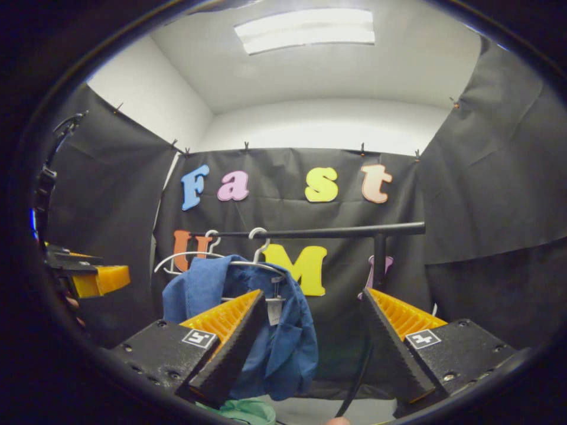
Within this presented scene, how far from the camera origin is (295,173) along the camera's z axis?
1.153m

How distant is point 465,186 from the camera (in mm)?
515

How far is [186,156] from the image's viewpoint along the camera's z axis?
4.154 feet

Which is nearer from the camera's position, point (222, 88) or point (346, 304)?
point (346, 304)

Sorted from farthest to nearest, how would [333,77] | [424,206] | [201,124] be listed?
[201,124] → [333,77] → [424,206]

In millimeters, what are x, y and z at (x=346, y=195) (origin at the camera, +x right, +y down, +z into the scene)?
(362, -113, 1046)

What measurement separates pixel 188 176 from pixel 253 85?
206.4 cm

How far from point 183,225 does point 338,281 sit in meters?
1.003

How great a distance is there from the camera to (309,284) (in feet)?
2.902

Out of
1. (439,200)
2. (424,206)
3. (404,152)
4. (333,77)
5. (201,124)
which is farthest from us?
(201,124)

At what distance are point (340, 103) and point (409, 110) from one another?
104.0 cm

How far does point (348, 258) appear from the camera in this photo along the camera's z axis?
905 millimetres

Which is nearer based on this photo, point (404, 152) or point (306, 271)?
point (306, 271)

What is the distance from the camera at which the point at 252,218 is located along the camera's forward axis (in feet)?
3.540

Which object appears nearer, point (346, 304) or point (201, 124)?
point (346, 304)

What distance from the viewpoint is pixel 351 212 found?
3.277ft

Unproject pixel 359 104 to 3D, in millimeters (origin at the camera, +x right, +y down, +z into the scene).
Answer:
(996, -1746, 2089)

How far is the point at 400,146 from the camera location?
5.509 ft

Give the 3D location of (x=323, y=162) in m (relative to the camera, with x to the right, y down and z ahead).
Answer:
(0.254, -0.374, 1.166)

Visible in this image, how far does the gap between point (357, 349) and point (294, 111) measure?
289.2cm

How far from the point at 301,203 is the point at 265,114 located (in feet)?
6.654

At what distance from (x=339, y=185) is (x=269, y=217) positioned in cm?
46.2

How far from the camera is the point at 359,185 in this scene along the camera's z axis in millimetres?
1056
